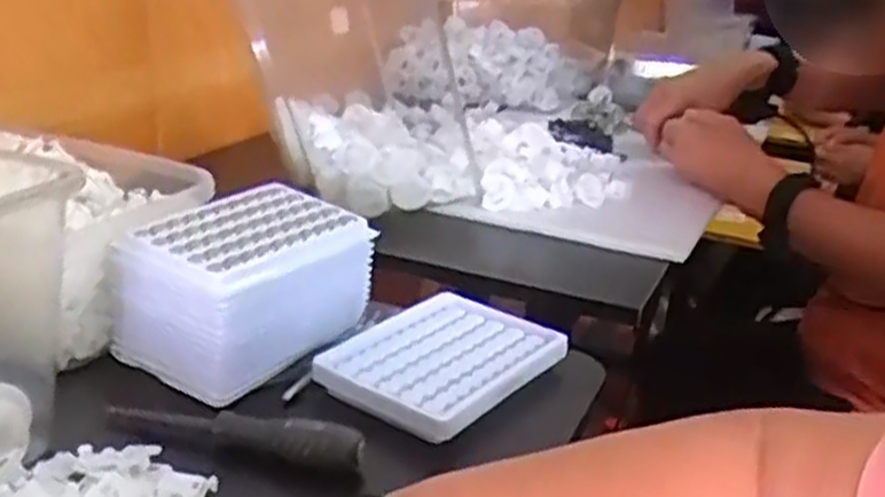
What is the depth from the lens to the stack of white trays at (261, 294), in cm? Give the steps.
Opposite edges: (113, 293), (370, 293)
Real size parallel to the image plane ≈ 15.7 cm
Size in pixels = 370 − 113 = 257 px
Focal length ≈ 900 px
Depth = focal length × real size ÷ size in pixels = 900 × 15.7 ÷ 257 = 55.0 cm
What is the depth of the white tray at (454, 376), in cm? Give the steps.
Opposite edges: (312, 373), (566, 337)
Real size parallel to the image plane ≈ 15.4 cm
Size in pixels = √((566 − 312)² + (373 − 337)²) = 257 px
Depth = focal length × real size ÷ size in pixels = 900 × 15.4 ÷ 257 = 53.9 cm
